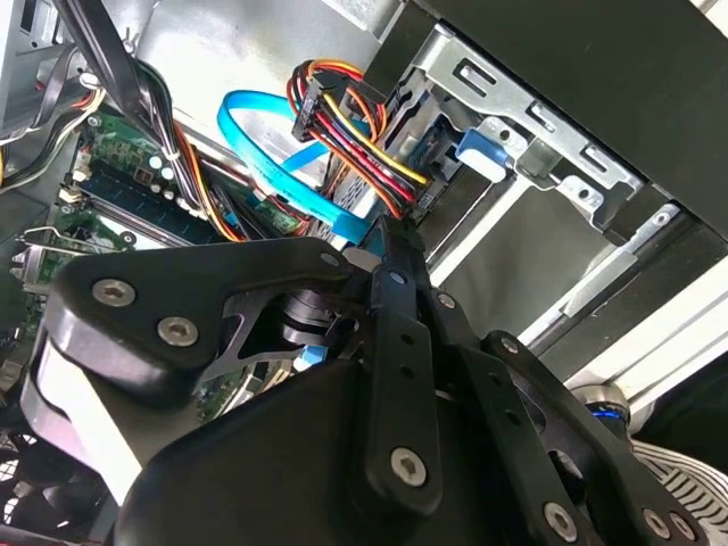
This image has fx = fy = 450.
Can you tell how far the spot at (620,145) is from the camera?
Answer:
5 inches
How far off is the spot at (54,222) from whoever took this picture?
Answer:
13 inches
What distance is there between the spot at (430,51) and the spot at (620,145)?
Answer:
2 inches
